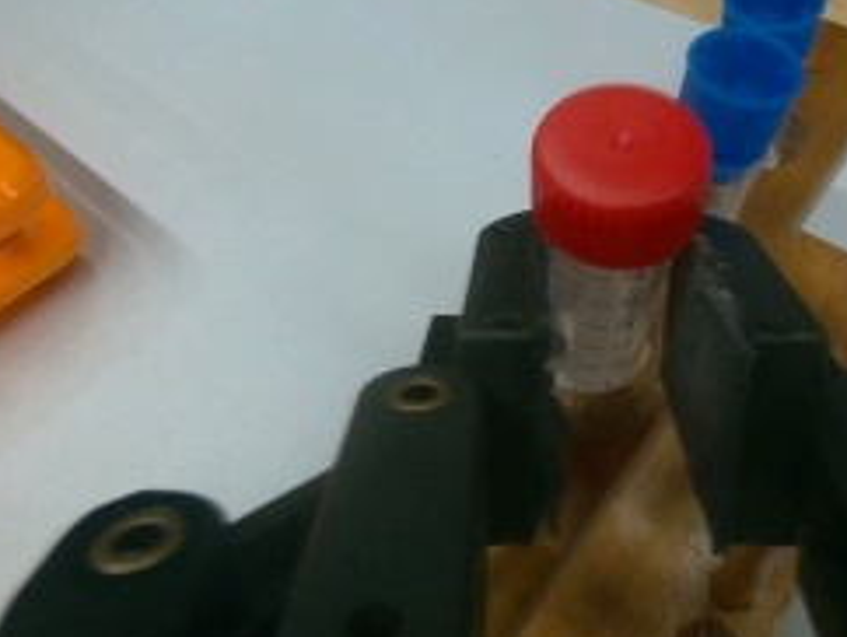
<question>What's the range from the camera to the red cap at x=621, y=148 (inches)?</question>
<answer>It's roughly 2.9 in from the lens.</answer>
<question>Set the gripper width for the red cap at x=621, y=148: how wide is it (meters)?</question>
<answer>About 0.017 m across.</answer>
